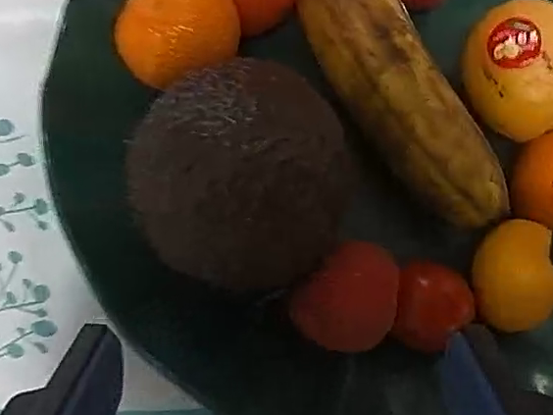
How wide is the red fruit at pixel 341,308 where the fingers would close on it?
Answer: 3.2 centimetres.
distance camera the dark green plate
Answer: 16.8 centimetres.
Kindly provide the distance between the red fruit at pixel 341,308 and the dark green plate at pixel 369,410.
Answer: 3.5 centimetres.
